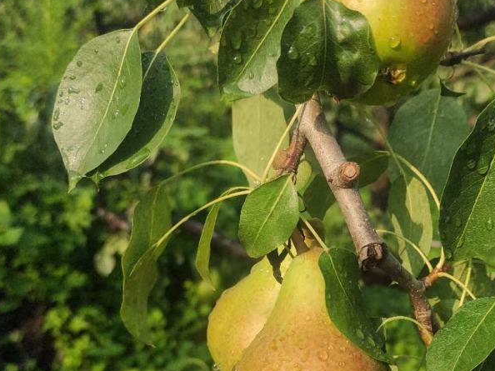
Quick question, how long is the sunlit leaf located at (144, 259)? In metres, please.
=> 0.073 m
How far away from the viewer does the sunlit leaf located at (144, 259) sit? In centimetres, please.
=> 45.6 cm
